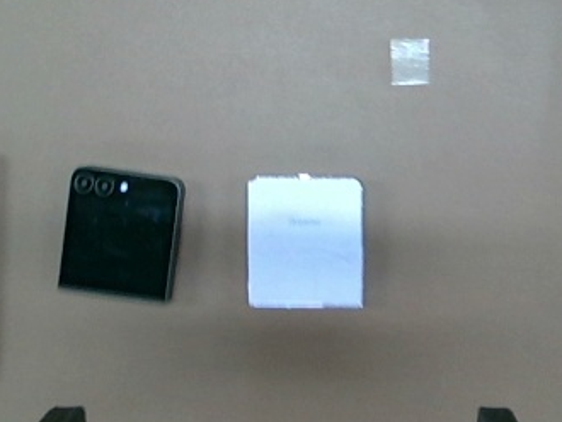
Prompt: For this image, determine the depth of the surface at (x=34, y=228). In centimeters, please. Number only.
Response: 45.5

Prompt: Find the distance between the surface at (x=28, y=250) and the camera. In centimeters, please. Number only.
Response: 45.8

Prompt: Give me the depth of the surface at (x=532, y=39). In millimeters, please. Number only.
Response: 416

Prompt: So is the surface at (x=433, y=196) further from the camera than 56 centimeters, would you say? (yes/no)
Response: No.

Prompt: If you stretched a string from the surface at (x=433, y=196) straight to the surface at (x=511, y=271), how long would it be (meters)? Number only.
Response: 0.074

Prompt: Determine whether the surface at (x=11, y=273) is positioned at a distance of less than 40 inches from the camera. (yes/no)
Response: Yes.

